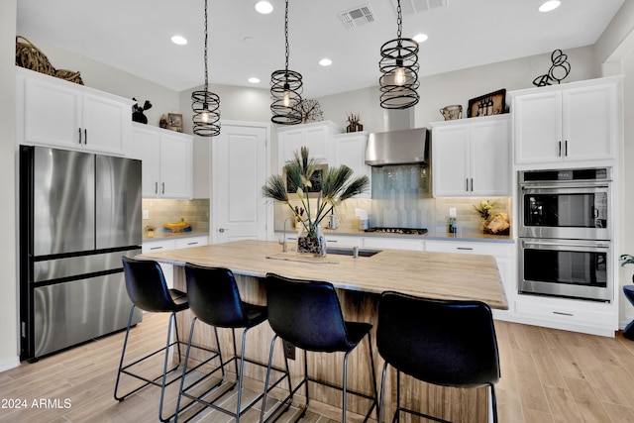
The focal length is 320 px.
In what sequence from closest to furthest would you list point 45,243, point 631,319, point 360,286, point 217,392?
point 360,286, point 217,392, point 45,243, point 631,319

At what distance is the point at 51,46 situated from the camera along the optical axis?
3490mm

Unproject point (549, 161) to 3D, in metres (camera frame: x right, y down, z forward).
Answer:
(2.41, -0.51, 3.30)

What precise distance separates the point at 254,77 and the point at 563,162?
3883mm

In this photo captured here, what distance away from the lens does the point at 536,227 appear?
3377mm

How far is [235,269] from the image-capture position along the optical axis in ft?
6.19

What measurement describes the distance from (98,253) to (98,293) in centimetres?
40

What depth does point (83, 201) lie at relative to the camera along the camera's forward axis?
297cm

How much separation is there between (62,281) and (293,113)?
2539 millimetres

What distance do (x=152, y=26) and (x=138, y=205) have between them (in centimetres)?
184

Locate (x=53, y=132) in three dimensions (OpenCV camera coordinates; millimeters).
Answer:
(-2437, -734, 2947)

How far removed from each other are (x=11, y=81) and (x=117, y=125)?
3.17ft

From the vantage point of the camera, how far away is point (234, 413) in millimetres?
1858

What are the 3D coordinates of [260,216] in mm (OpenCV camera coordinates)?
(-875, 76, 4887)

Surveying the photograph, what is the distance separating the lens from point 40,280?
2.71 meters

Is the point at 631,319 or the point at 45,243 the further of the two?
the point at 631,319

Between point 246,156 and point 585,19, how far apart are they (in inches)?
165

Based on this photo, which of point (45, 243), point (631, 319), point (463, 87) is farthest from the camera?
point (463, 87)

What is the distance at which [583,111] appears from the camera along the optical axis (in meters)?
3.18

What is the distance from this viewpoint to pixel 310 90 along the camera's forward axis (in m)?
4.91

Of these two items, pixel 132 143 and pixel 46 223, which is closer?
pixel 46 223

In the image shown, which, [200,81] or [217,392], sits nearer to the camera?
[217,392]

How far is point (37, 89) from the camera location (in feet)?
9.27
